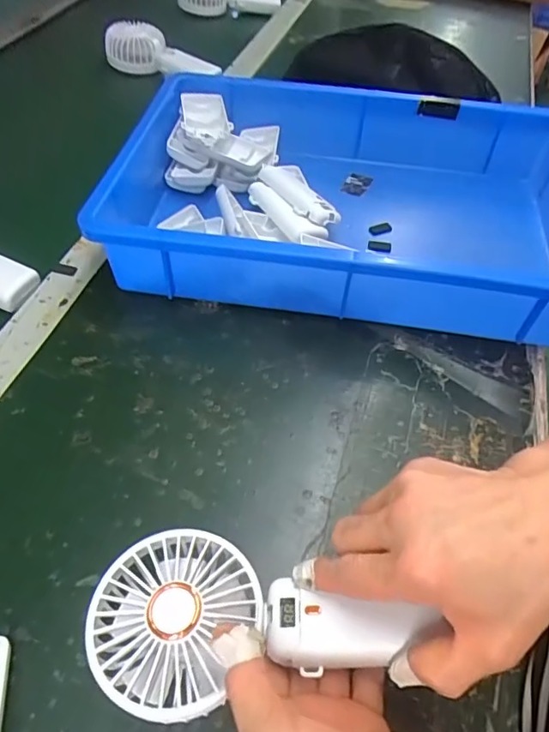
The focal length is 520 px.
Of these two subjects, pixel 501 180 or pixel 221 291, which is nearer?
pixel 221 291

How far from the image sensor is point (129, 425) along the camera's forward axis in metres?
0.379

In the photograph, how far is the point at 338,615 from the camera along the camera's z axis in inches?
10.08

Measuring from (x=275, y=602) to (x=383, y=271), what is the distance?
240 millimetres

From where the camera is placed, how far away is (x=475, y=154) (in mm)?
583

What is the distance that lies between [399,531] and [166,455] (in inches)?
7.52

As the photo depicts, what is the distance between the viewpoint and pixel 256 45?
859mm

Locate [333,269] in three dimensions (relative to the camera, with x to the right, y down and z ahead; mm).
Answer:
(44, -73, 391)

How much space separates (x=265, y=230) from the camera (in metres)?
0.485

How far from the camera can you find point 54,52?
75.9 centimetres

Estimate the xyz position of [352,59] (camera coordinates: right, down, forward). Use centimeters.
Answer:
(11.2, -44.1, 74.4)

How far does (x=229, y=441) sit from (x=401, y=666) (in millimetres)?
183

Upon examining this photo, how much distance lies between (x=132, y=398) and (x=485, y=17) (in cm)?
98.6

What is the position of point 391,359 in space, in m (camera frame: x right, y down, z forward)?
(0.096, -0.005, 0.425)

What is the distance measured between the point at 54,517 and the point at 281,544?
146 mm

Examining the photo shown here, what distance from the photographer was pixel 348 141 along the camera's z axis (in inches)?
23.41

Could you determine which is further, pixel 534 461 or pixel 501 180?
pixel 501 180

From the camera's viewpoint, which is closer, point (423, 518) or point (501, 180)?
point (423, 518)

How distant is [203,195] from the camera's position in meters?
0.554

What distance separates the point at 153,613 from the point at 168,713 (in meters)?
0.043

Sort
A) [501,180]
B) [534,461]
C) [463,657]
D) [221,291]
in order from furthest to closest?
1. [501,180]
2. [221,291]
3. [534,461]
4. [463,657]

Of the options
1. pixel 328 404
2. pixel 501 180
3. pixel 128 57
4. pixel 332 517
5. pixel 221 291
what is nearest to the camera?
pixel 332 517

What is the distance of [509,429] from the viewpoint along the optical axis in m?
0.389
